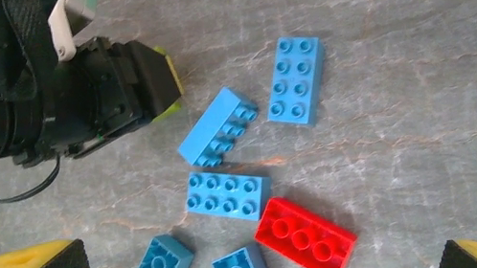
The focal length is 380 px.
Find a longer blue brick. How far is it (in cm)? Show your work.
Pixel: (224, 122)
Endpoints: (191, 164), (244, 96)
Size in pixels = sqrt((244 - 191)^2 + (164 - 96)^2) = 86 px
True size: about 6.5 cm
Distance = focal length * true size / size in pixels = 380 * 6.5 / 86 = 28.7 cm
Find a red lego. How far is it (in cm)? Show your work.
Pixel: (309, 239)
Endpoints: (262, 217), (347, 261)
Size in pixels = sqrt((347 - 262)^2 + (261 - 217)^2) = 96 px
True size: about 6.5 cm
Distance = focal length * true size / size in pixels = 380 * 6.5 / 96 = 25.7 cm
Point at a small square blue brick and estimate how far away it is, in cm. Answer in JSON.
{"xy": [167, 260], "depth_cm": 29.6}
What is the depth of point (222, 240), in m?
0.301
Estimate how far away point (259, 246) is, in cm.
28.8
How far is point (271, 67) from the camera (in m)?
0.306
